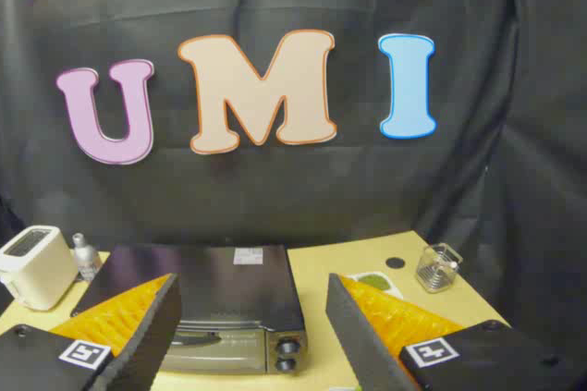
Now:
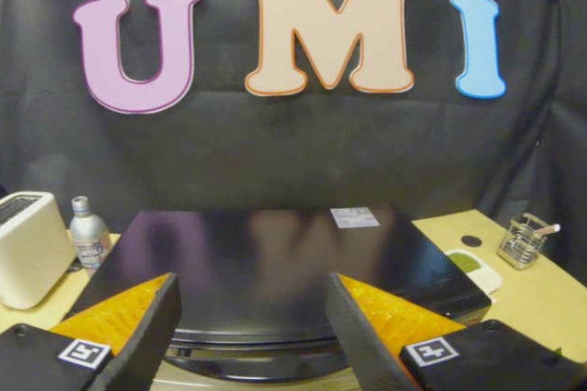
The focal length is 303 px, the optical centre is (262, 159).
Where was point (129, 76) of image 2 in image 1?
[106, 135]
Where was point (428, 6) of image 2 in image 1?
[353, 57]
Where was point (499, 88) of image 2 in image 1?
[428, 127]
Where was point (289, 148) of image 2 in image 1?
[232, 189]
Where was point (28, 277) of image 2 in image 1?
[46, 289]
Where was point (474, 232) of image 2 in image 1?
[402, 254]
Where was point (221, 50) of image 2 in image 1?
[172, 116]
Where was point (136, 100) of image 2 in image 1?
[114, 153]
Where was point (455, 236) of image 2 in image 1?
[381, 257]
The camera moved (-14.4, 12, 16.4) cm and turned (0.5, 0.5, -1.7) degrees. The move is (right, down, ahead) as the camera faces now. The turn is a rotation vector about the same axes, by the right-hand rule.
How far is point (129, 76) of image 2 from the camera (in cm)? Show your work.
Match in image 1: (106, 135)
Lens distortion: too large to triangulate
Estimated depth: about 56.0 cm
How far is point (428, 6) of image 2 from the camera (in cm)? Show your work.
Match in image 1: (353, 57)
Lens distortion: too large to triangulate
Estimated depth: about 51.8 cm
